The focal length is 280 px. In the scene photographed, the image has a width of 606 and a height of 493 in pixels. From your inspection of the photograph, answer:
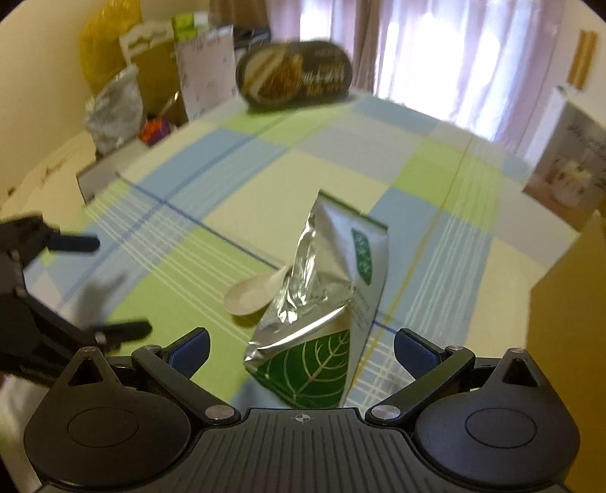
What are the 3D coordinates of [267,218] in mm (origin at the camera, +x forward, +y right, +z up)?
(296, -36, 46)

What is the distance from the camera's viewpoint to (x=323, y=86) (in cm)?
43.0

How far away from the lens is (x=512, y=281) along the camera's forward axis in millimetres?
247

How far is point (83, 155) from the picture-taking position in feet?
3.00

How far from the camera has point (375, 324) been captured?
0.23 metres

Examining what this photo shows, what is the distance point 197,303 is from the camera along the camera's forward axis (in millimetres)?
238

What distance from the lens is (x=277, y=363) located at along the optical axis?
0.17 meters

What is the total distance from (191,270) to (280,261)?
0.283 feet

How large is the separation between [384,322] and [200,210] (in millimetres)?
226

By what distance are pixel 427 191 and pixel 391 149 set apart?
0.307 ft

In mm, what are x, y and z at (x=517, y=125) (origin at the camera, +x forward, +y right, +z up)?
(870, 951, 603)

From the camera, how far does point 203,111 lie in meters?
1.02

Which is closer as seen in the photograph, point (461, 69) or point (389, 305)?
point (389, 305)

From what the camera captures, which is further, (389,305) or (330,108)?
(330,108)

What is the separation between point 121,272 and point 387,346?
268 millimetres

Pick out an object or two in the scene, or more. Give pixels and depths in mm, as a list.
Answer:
- dark oval noodle bowl [297, 76]: 405 mm
- white plastic spoon [252, 290]: 244 mm

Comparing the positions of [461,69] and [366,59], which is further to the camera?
[366,59]

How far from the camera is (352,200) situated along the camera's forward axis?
313mm
